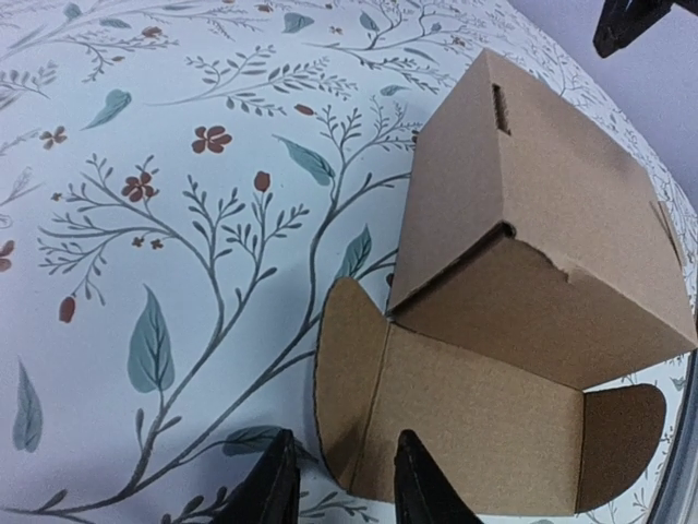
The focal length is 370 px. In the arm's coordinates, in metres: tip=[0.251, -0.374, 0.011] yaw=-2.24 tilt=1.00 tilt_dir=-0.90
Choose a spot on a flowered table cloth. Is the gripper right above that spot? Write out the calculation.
Flowered table cloth: pixel (207, 155)
Where the gripper would land: (345, 448)
Error right in the image ≈ -0.055 m
Error up in the image ≈ 0.100 m
Image right, in the arm's axes = (cos(yaw), sin(yaw)) = (cos(-2.24), sin(-2.24)) = (-0.620, -0.784)
Image up, in the arm's axes = (-sin(yaw), cos(yaw)) = (0.784, -0.620)
Move = error right × image right + error up × image up = -0.055 × (-0.620, -0.784) + 0.100 × (0.784, -0.620) = (0.113, -0.019) m
Goal = tip + move = (0.251, -0.374) + (0.113, -0.019) = (0.364, -0.393) m
Length of the move = √(0.113² + (-0.019)²) = 0.115 m
Lined up (within 0.02 m)? 0.115 ≥ 0.02, so no
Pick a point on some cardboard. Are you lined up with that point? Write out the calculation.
Cardboard: pixel (539, 289)
Where the gripper would land: (345, 448)
Error right in the image ≈ 0.040 m
Error up in the image ≈ 0.037 m
Image right, in the arm's axes = (cos(yaw), sin(yaw)) = (cos(-2.24), sin(-2.24)) = (-0.620, -0.784)
Image up, in the arm's axes = (-sin(yaw), cos(yaw)) = (0.784, -0.620)
Move = error right × image right + error up × image up = 0.040 × (-0.620, -0.784) + 0.037 × (0.784, -0.620) = (0.004, -0.054) m
Goal = tip + move = (0.251, -0.374) + (0.004, -0.054) = (0.255, -0.428) m
Length of the move = √(0.004² + (-0.054)²) = 0.054 m
Lined up (within 0.02 m)? 0.054 ≥ 0.02, so no
